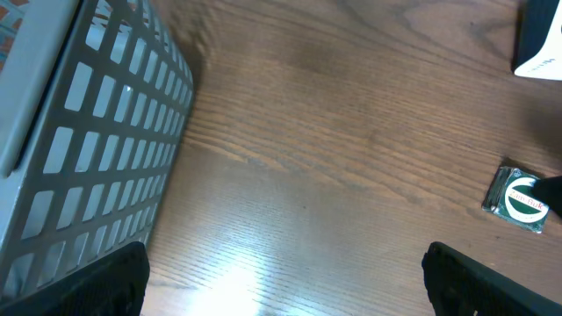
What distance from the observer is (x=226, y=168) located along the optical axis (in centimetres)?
38.3

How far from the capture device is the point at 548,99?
37.8 cm

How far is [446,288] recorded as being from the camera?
79 mm

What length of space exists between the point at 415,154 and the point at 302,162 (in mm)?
152

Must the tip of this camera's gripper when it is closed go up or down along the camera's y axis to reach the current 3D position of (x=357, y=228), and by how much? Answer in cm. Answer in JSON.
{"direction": "down", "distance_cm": 5.9}

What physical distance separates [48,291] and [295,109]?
341 mm

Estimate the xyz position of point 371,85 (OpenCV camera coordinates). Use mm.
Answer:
(118, -99, 384)

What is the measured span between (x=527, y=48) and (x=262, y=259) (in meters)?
0.435

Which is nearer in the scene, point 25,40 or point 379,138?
point 25,40

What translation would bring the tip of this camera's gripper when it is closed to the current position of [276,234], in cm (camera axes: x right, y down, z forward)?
(-0.9, 6.7, 28.3)

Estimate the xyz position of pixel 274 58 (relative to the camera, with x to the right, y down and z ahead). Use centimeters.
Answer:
(-1.2, -13.7, 38.9)

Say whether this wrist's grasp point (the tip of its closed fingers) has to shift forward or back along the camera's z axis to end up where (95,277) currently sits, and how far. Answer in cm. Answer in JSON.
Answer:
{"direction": "back", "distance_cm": 2.1}

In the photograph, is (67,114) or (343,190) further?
(343,190)

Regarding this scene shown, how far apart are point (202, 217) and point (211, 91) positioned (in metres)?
0.170

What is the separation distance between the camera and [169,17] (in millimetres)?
394

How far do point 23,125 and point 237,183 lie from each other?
264mm

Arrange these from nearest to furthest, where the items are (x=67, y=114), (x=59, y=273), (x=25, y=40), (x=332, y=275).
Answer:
(x=25, y=40) → (x=67, y=114) → (x=59, y=273) → (x=332, y=275)

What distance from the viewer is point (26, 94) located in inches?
5.06

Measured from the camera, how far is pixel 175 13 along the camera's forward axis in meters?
0.394

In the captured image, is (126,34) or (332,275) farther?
(332,275)

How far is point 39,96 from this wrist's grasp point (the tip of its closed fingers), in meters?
0.135

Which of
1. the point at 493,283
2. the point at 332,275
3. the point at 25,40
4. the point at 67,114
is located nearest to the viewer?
the point at 493,283

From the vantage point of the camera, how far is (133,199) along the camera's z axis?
0.273m

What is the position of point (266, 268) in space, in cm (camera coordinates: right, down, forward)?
(-2.3, 14.5, 37.7)

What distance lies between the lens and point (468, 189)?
1.233 ft

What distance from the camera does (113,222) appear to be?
24.4 centimetres

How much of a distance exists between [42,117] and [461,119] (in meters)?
0.432
